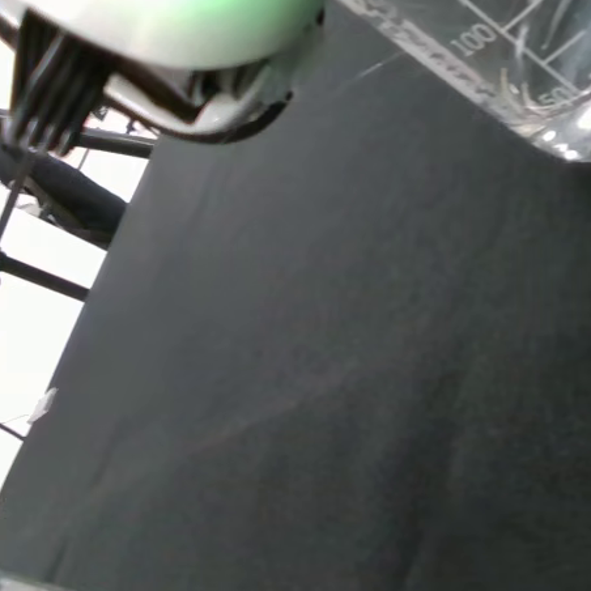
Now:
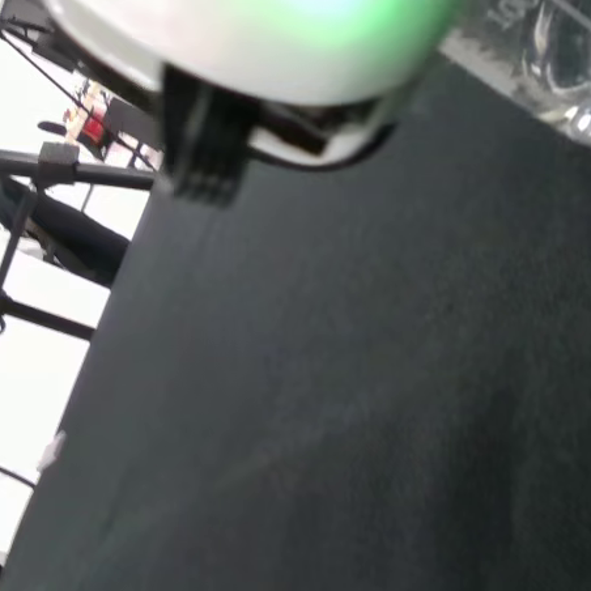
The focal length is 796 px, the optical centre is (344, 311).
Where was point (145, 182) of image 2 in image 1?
[144, 149]
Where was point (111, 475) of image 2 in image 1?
[99, 432]
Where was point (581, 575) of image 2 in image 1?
[496, 532]
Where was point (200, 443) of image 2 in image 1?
[184, 406]
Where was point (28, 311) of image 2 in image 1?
[23, 269]
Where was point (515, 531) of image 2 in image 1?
[448, 494]
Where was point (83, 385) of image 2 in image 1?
[75, 344]
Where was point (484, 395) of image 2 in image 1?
[435, 376]
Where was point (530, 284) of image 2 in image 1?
[482, 280]
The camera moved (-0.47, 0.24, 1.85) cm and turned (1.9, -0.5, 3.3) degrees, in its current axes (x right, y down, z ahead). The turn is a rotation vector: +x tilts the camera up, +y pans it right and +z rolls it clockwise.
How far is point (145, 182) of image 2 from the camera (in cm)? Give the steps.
In image 1: (144, 149)
Lens distortion: small
With the camera's turn undone = (144, 149) rotated by (-1.9, 0.5, -3.3) degrees = (144, 188)
Disparity in y = 188 - 182 = 6 px, too small to triangulate
Depth by eye: about 69.4 cm
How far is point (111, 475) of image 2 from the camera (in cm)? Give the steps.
In image 1: (99, 432)
Lens distortion: small
With the camera's turn undone = (99, 432) rotated by (-1.9, 0.5, -3.3) degrees = (113, 473)
Disparity in x = 113 - 111 = 2 px, too small to triangulate
Depth by eye: about 37.1 cm
